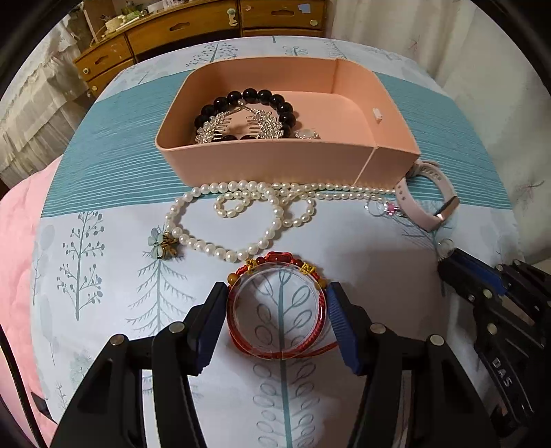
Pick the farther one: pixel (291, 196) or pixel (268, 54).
pixel (268, 54)
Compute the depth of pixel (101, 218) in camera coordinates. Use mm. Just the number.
148
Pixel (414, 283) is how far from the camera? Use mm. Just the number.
129
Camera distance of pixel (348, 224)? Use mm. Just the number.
144
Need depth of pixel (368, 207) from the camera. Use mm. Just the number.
148
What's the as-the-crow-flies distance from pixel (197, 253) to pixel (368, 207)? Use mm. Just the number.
129
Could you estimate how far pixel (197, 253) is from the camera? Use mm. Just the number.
138
